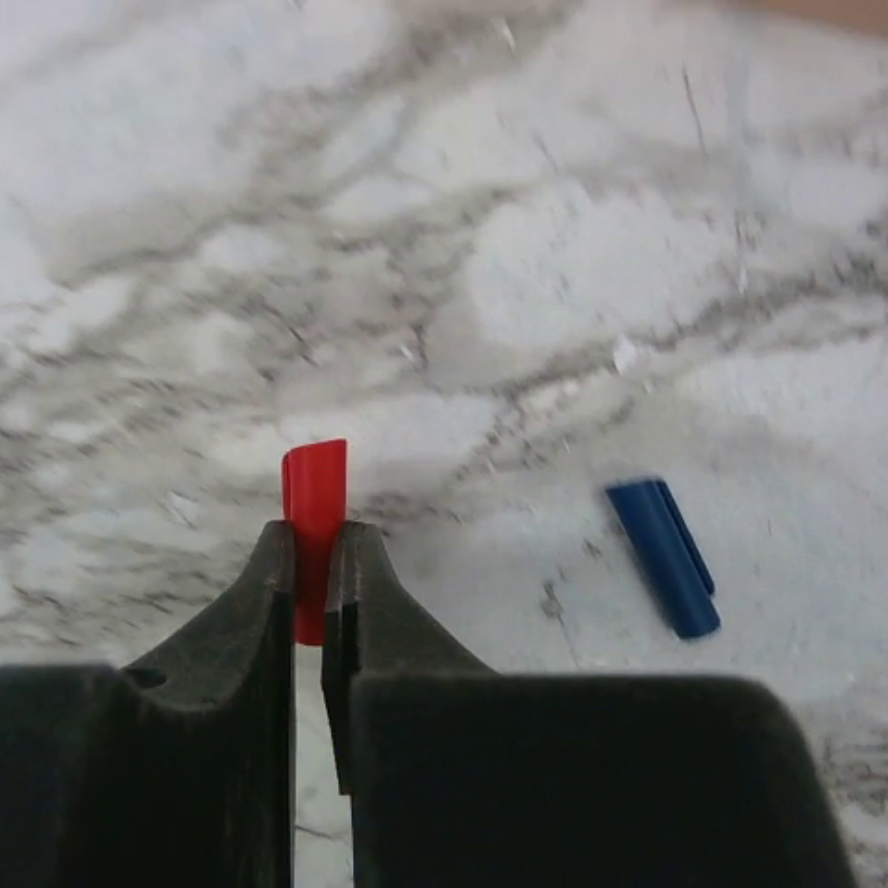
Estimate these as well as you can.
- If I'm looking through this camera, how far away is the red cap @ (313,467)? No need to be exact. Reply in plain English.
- I'd estimate 14 centimeters.
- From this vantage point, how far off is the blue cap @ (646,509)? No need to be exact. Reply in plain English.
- Close to 17 centimeters.
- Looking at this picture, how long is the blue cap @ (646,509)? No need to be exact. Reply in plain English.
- About 4 centimeters, I think.
